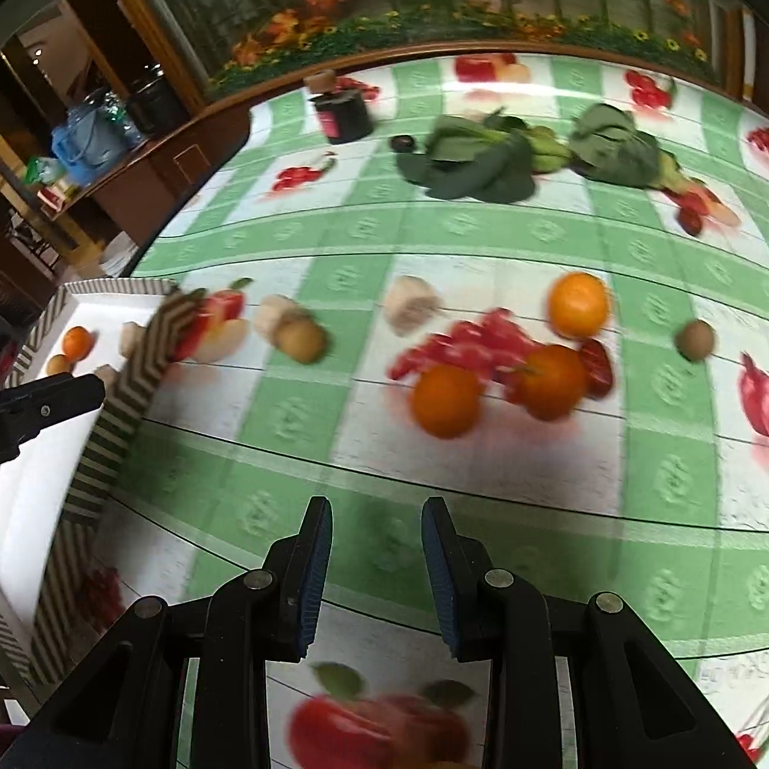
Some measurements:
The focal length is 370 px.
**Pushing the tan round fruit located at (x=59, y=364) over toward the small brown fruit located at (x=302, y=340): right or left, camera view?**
right

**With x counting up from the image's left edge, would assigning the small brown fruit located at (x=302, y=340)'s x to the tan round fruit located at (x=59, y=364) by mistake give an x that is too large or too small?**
too large

